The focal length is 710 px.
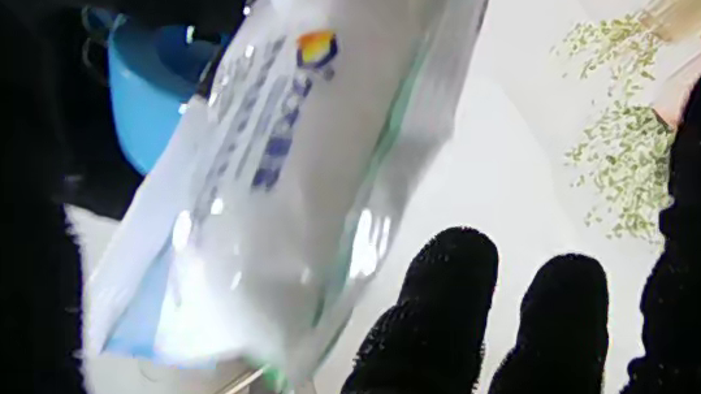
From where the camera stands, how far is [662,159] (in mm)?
663

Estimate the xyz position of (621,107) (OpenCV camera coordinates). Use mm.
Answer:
(287, -94, 716)

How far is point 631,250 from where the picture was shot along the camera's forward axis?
0.646 metres

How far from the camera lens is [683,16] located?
71.2 centimetres

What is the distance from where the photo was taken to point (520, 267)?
71.3 centimetres

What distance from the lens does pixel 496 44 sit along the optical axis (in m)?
0.872

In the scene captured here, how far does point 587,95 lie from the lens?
751mm

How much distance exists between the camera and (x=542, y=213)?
0.725 metres

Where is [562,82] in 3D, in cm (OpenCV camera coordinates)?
(24.4, -13.1, 78.2)

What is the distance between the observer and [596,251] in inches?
26.26

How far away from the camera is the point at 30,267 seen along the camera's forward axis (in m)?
0.065
